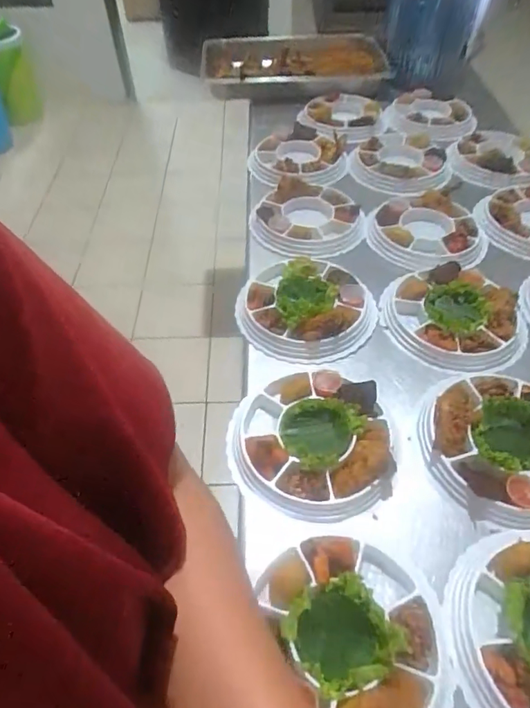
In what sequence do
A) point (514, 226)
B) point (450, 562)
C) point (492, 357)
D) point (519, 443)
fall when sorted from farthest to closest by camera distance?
point (514, 226) → point (492, 357) → point (519, 443) → point (450, 562)

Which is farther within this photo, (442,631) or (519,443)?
(519,443)

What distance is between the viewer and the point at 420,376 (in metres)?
0.715

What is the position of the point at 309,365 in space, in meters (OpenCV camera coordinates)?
(0.068, 0.017, 0.727)

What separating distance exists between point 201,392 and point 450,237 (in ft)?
4.274

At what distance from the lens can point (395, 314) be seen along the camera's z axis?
2.587 feet

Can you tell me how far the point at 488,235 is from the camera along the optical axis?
2.955 feet

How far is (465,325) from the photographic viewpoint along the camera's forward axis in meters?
0.742

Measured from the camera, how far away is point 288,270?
822 millimetres

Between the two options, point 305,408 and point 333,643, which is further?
point 305,408

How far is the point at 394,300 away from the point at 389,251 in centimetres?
14.1

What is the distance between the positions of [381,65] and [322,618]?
1485 mm

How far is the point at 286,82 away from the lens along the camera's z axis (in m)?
1.287

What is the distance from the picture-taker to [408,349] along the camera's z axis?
0.742 m

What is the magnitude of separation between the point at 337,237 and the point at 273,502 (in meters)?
0.531

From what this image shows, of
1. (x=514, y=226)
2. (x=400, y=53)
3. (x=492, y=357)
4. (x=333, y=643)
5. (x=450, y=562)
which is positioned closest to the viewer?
(x=333, y=643)

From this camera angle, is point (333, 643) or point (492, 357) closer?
point (333, 643)

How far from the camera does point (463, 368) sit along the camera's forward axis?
0.706 meters

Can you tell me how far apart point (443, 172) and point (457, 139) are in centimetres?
18.4

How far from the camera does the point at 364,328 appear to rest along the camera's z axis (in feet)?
2.475

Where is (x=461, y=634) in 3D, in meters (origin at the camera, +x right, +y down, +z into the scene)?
(0.202, 0.290, 0.493)

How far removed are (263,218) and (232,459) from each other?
20.61 inches

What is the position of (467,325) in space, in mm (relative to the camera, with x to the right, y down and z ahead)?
(316, -44, 745)
